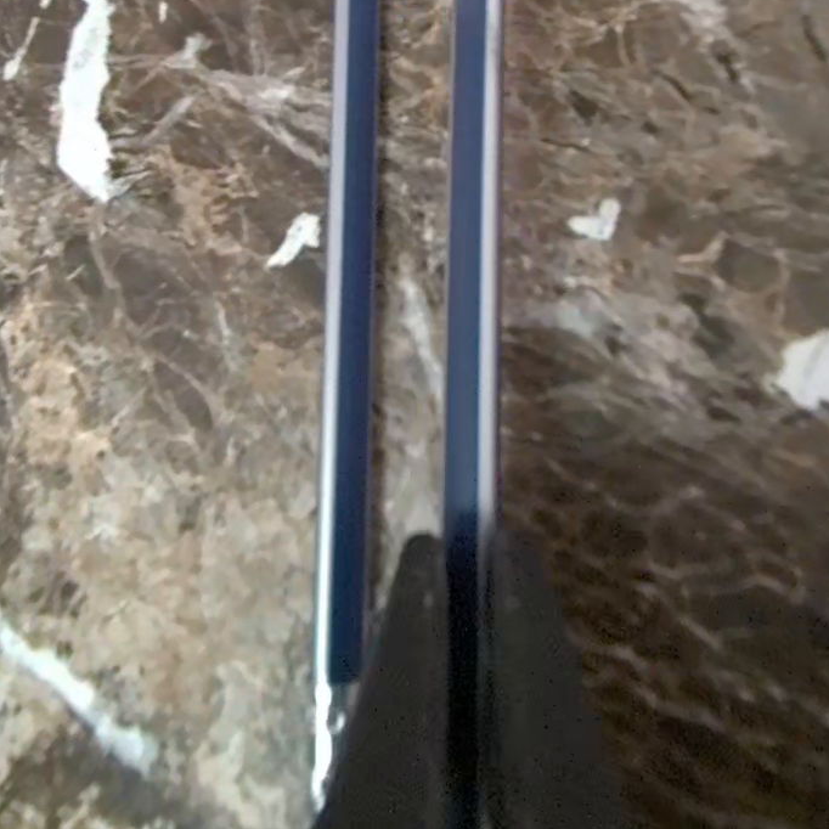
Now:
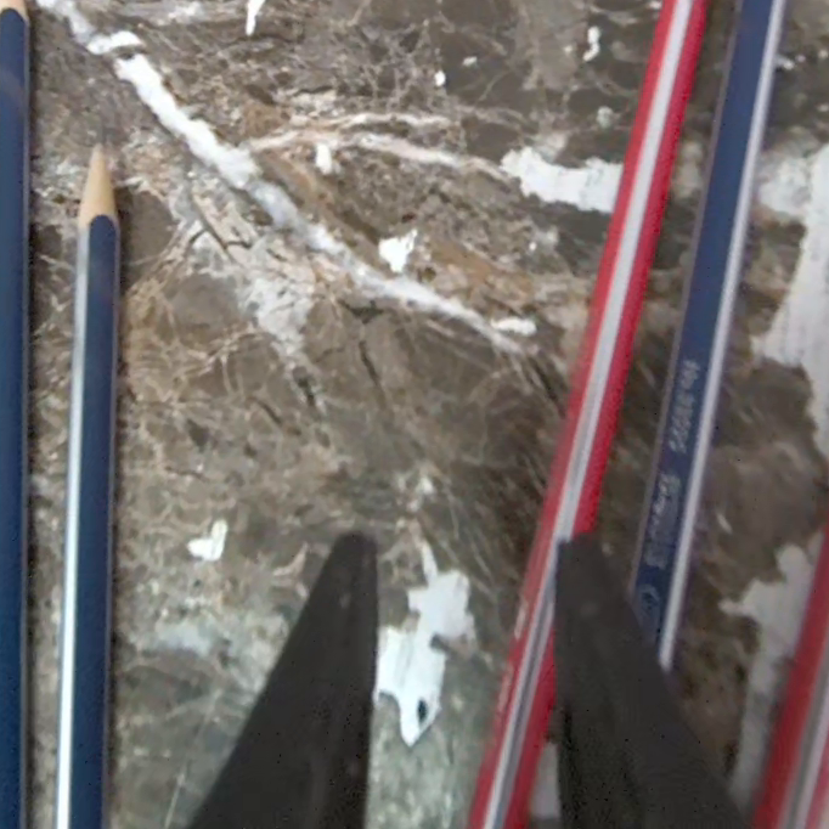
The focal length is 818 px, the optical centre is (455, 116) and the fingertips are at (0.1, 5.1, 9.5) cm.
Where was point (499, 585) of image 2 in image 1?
out of view
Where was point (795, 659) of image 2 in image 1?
out of view
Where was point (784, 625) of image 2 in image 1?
out of view
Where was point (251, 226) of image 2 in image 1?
out of view
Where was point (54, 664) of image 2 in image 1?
[400, 331]
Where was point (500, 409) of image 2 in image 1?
out of view
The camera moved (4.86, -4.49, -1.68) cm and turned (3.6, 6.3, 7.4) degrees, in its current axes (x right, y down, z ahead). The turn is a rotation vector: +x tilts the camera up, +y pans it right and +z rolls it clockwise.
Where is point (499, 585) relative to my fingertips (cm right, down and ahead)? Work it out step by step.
Same point in image 1: out of view, so can't triangulate
Depth ≈ 11.8 cm
Right of the camera ≈ 0.6 cm
Down from the camera ≈ 6.3 cm
Offset = (right, down, depth) - fingertips = (0.6, 6.3, 11.8) - (0.1, 5.1, 9.5) = (0.5, 1.2, 2.3) cm
If I closed now, would that point be between the fingertips? no
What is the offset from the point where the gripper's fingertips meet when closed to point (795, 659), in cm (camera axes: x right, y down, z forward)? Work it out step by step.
Same point in image 1: out of view, so can't triangulate
Depth ≈ 10.6 cm
Right of the camera ≈ 4.4 cm
Down from the camera ≈ 6.6 cm
Offset = (right, down, depth) - fingertips = (4.4, 6.6, 10.6) - (0.1, 5.1, 9.5) = (4.3, 1.5, 1.1) cm
If I closed now, would that point be between the fingertips? no
